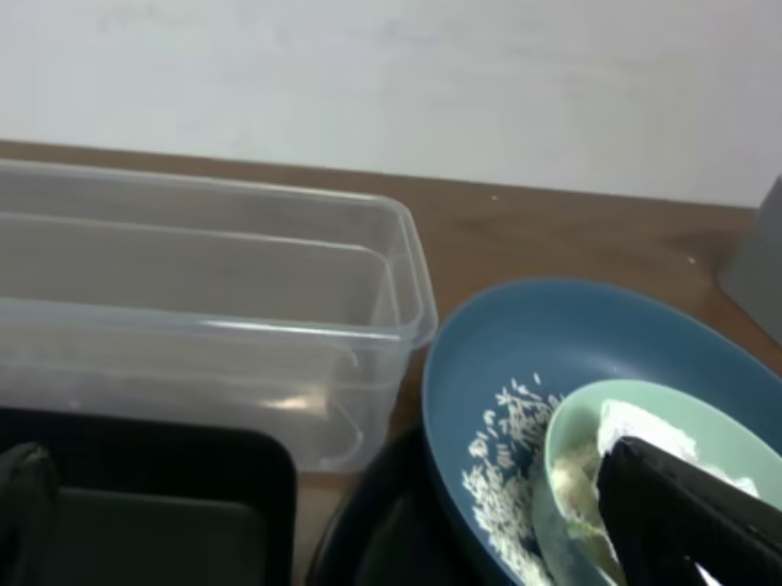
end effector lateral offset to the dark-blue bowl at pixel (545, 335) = right: 0.125 m
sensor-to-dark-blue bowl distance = 0.336 m
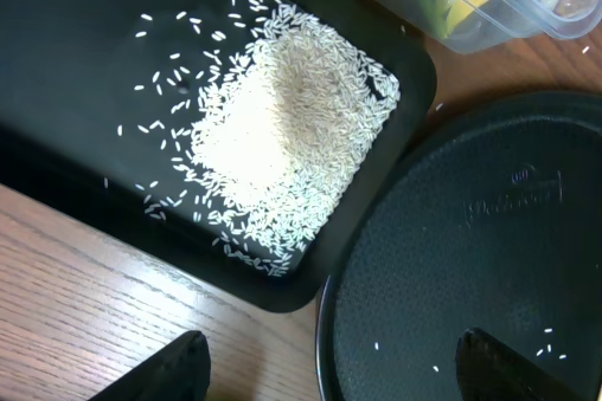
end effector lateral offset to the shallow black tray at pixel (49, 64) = left: 0.170 m
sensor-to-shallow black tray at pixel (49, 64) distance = 0.228 m
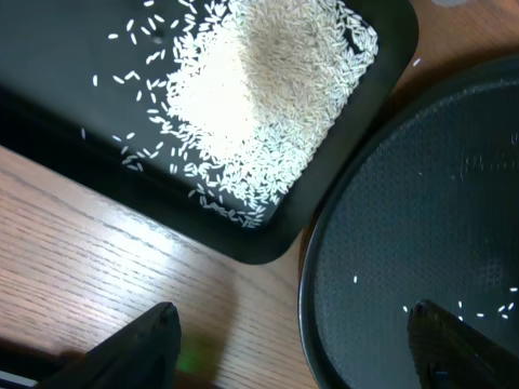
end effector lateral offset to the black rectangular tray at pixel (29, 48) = left: 0.158 m
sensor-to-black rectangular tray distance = 0.207 m
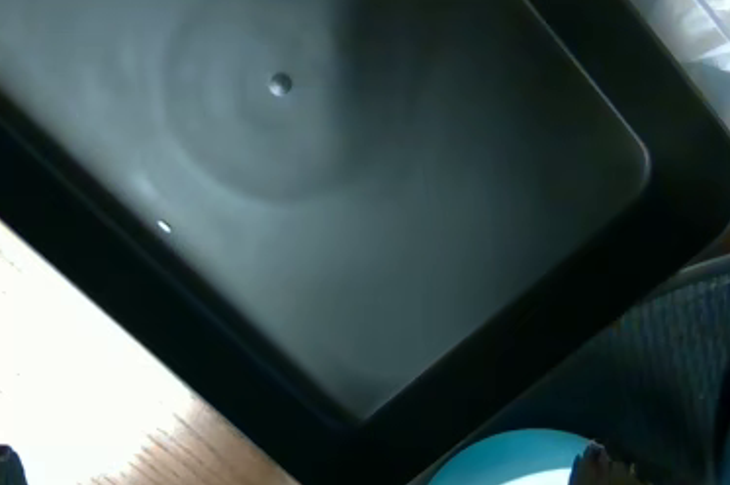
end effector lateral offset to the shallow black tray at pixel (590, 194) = right: 0.111 m
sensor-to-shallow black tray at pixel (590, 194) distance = 0.244 m
